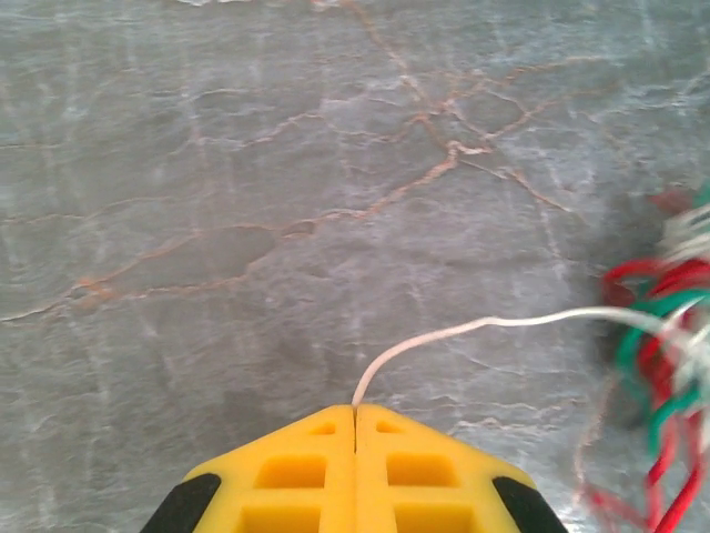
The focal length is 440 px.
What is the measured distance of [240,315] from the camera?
135 millimetres

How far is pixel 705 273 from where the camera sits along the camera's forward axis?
5.46 inches

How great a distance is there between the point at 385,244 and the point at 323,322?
3.2 centimetres

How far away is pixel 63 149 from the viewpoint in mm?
135

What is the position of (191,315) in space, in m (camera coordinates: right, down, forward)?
(-0.049, 0.015, 0.134)

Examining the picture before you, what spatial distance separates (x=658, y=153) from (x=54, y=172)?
0.667ft

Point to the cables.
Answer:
[662, 317]

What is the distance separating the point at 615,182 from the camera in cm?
15.2

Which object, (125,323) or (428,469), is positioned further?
(125,323)

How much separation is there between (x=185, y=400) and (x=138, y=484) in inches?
1.08

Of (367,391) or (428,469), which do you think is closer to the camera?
(428,469)

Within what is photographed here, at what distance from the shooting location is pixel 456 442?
0.245ft

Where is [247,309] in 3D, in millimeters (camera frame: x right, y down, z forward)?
(-32, 13, 136)

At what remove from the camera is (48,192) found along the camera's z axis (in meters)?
0.133

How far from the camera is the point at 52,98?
5.35 inches

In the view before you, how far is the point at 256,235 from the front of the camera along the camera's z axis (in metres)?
0.138
